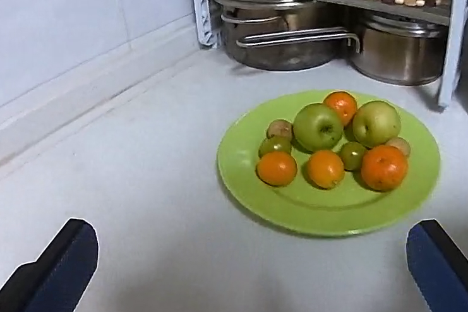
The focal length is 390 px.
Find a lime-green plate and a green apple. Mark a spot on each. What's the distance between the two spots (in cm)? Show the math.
Lime-green plate: at (342, 210), depth: about 32.1 cm
Green apple: at (377, 122), depth: about 37.0 cm
Gap in the image plane: about 8.8 cm
Depth gap = 37.0 - 32.1 = 4.9 cm
Total distance = sqrt(gap in the image plane^2 + depth gap^2) = sqrt(8.8^2 + 4.9^2) = 10.1 cm
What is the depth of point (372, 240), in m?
0.30
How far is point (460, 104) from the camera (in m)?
0.46
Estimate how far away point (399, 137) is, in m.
0.37
